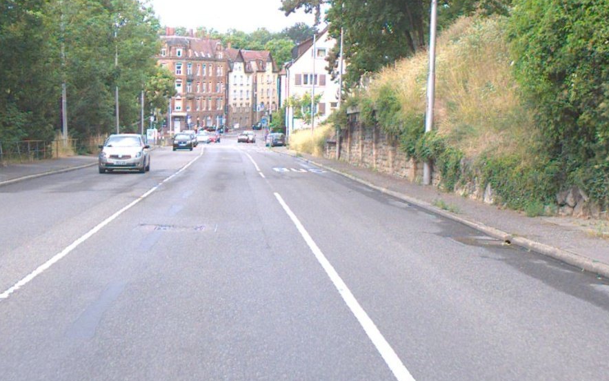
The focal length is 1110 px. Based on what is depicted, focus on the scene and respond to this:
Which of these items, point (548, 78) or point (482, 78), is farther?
point (482, 78)

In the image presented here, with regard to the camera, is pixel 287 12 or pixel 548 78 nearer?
pixel 548 78

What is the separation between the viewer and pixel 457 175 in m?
29.0

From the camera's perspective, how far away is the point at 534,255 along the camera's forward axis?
49.6 ft

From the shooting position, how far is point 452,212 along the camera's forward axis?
74.4ft

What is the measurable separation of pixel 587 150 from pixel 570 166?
0.47 metres

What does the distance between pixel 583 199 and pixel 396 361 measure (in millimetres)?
14312

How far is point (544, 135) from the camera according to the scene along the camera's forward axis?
73.4 ft

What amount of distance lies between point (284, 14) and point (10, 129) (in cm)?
3534

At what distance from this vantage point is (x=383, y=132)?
4094 centimetres

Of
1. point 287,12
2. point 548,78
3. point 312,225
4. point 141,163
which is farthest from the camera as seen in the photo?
point 287,12

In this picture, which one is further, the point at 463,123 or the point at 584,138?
the point at 463,123

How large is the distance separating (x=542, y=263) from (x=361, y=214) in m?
7.97

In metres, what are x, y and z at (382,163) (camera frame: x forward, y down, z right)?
(44.50, -1.04, 3.10)

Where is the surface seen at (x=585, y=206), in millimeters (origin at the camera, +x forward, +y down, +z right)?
(21053, 264, 5216)

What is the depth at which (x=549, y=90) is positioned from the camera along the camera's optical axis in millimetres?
20433

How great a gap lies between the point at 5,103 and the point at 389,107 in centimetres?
1779

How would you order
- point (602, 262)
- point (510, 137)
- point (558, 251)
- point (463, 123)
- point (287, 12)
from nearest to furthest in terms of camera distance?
1. point (602, 262)
2. point (558, 251)
3. point (510, 137)
4. point (463, 123)
5. point (287, 12)

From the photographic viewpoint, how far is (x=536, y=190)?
2252 cm

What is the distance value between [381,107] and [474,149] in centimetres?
1446

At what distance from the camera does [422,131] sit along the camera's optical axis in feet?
113

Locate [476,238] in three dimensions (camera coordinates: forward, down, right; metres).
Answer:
(17.62, 0.71, 2.68)

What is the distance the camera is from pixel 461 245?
1643cm
